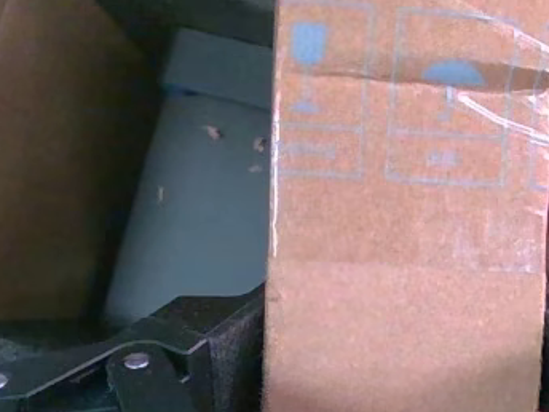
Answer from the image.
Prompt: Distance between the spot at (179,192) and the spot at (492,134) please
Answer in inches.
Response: Approximately 13.5in.

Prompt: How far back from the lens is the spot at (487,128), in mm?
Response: Close to 119mm.

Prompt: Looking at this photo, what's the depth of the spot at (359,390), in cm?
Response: The camera is 12.2cm from the spot at (359,390).

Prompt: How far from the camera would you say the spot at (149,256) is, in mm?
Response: Its depth is about 451mm.

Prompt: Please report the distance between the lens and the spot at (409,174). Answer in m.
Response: The depth is 0.121m.

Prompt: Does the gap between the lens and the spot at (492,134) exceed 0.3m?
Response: no

